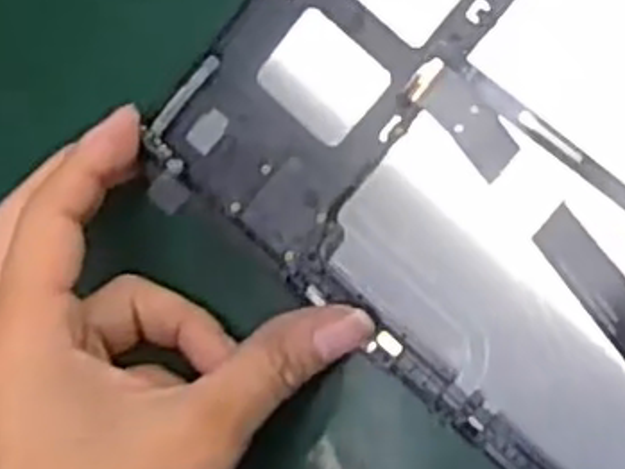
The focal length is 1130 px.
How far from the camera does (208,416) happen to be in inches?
12.07

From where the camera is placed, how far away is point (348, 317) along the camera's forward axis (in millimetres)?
320

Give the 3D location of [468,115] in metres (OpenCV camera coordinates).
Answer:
(0.044, -0.033, 0.311)

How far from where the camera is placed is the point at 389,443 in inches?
14.10

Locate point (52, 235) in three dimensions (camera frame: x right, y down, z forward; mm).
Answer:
(-66, 0, 312)

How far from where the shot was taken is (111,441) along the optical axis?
29.6 cm

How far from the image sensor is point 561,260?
0.307m

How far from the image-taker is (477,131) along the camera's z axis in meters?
0.312

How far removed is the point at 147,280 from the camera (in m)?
0.354

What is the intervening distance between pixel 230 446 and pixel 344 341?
4.2cm

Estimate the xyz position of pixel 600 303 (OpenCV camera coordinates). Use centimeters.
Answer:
(8.0, 1.9, 30.5)

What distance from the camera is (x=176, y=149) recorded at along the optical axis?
1.113 ft

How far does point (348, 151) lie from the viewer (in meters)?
0.325
